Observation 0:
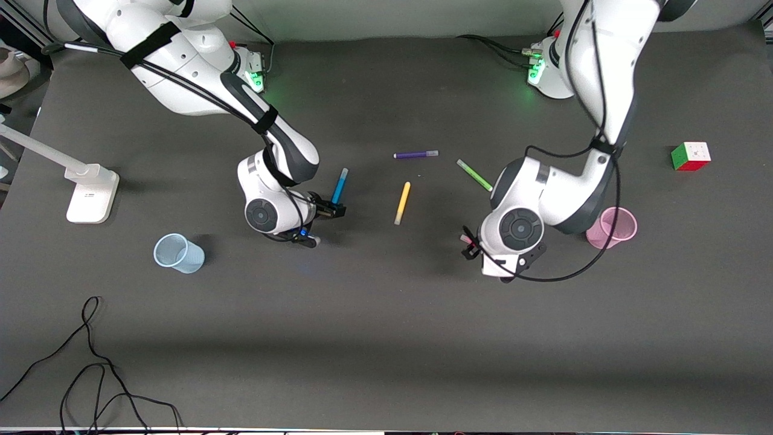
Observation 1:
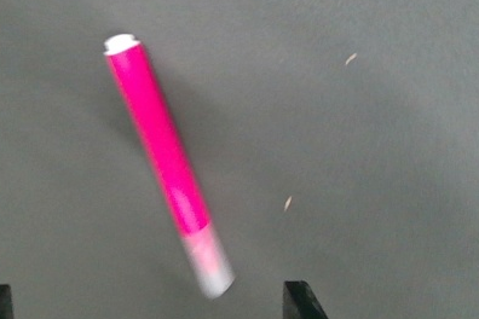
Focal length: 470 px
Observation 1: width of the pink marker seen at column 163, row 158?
about 17mm

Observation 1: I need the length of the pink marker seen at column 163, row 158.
about 143mm

